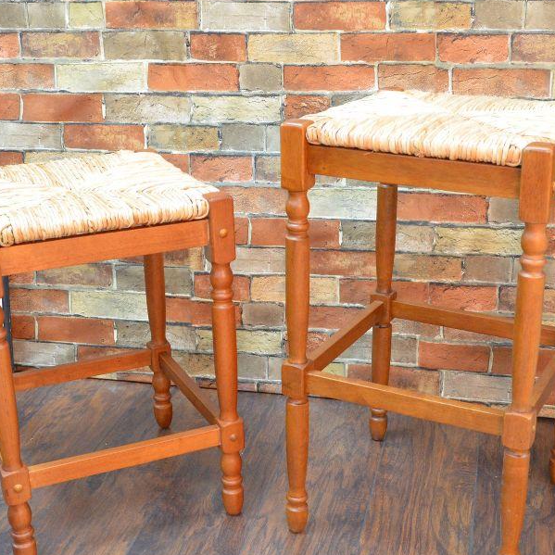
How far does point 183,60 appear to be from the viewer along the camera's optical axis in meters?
2.21

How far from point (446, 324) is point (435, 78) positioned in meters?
0.53

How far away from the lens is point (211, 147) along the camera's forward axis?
88.6 inches

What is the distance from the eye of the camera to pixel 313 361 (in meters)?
1.77

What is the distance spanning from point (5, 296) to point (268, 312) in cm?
67

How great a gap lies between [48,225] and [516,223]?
1.05 m

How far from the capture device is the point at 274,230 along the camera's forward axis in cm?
227

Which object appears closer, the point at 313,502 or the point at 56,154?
the point at 313,502

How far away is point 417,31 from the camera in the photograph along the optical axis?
207 cm

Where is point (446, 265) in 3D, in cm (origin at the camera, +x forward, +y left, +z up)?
(220, -38, 3)

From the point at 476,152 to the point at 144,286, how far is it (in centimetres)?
112

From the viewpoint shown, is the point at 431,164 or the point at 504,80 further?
the point at 504,80

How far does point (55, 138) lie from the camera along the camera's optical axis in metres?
2.33

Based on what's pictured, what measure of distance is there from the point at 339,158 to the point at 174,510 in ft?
2.58

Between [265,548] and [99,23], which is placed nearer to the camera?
[265,548]

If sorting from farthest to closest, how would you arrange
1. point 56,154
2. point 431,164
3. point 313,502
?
point 56,154
point 313,502
point 431,164

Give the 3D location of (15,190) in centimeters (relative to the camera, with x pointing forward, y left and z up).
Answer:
(176, 47, 16)

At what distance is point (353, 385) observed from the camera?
173cm

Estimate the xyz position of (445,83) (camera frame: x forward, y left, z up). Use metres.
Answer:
(2.09, -0.36, 0.41)

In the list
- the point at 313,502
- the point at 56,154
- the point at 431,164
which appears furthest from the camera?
the point at 56,154

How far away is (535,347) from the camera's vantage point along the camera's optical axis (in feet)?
5.11

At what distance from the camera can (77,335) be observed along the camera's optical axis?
2.47 metres

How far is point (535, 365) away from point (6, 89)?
142cm
